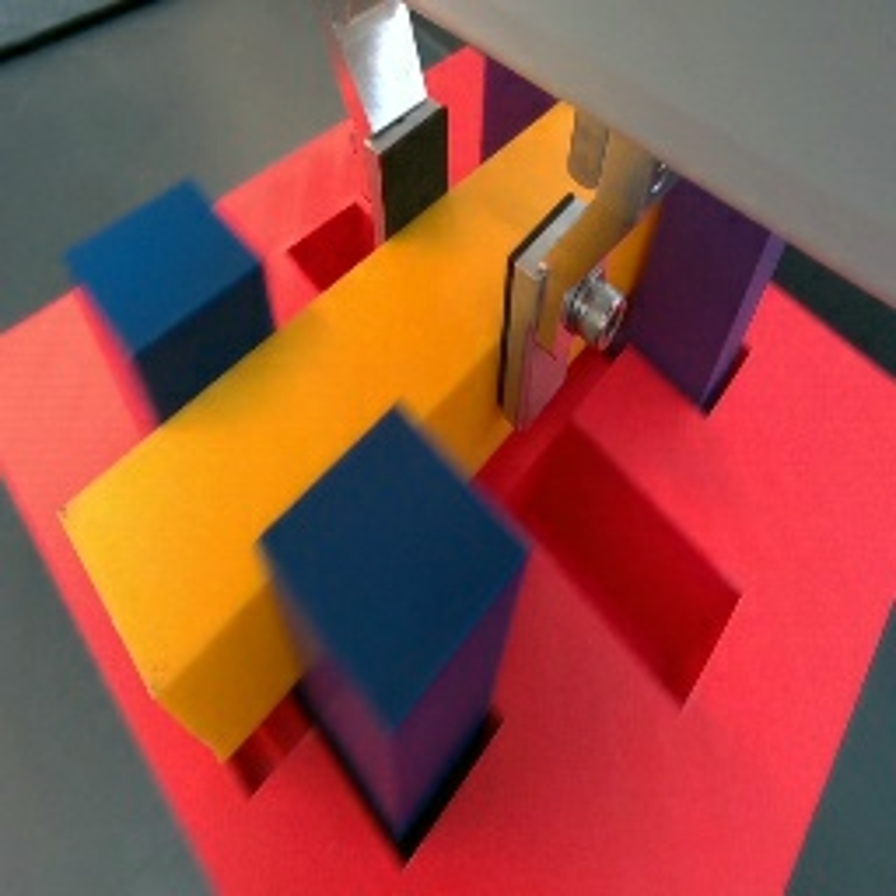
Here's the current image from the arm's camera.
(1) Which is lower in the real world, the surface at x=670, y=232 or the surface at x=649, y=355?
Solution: surface at x=649, y=355
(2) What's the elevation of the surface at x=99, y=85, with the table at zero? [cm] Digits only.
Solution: 0.0
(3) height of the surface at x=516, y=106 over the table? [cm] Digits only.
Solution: 8.4
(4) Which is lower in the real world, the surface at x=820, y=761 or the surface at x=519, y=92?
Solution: surface at x=820, y=761
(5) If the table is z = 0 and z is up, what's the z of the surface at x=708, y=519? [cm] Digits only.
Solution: 5.5
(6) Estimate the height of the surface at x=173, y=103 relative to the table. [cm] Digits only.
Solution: 0.0
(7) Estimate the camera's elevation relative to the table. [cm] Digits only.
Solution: 19.1
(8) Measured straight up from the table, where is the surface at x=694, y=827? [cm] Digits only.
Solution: 5.6
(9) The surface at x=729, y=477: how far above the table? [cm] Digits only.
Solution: 5.5
